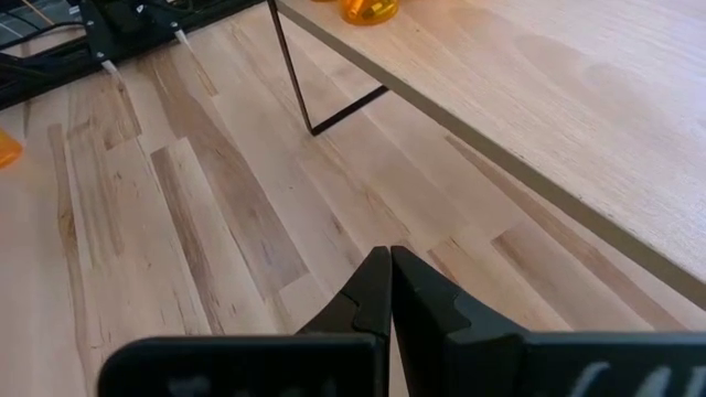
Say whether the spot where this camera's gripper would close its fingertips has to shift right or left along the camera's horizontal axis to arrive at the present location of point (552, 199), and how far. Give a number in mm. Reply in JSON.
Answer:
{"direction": "right", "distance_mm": 69}

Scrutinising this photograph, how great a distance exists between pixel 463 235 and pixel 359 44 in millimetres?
171

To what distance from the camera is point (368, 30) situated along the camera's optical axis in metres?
0.219

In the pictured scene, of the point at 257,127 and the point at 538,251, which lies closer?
the point at 538,251

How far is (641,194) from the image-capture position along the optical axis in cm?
13.6

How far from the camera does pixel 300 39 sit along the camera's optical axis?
0.485 meters

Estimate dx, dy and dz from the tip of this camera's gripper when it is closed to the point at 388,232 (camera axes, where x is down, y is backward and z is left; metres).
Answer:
(0.010, -0.196, -0.014)

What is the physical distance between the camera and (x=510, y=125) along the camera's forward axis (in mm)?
162

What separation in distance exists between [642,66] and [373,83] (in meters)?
0.281

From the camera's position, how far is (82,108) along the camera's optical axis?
456 millimetres

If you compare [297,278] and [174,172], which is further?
[174,172]

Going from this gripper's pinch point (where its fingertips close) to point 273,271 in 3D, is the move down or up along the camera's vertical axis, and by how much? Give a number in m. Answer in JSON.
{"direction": "down", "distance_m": 0.042}

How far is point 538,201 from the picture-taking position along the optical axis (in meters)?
0.306

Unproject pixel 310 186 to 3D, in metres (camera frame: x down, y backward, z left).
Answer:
(-0.011, -0.342, 0.047)

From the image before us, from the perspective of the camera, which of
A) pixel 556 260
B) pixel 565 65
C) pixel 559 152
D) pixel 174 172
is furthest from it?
pixel 174 172

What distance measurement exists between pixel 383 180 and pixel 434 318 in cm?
27.6

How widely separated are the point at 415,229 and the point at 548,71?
0.528ft

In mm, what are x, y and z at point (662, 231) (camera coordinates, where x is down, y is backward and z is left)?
(12, -126, -107)

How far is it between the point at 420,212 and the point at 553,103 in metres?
0.160

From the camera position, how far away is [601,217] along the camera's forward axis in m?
0.134

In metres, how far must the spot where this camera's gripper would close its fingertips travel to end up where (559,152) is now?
0.093

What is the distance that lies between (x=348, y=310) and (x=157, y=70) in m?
0.538

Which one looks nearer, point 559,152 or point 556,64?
point 559,152

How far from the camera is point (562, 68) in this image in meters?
0.179

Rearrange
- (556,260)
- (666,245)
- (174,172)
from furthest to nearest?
1. (174,172)
2. (556,260)
3. (666,245)

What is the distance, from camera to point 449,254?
28.8cm

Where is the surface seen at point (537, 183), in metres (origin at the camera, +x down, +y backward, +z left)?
(-0.006, -0.151, -0.075)
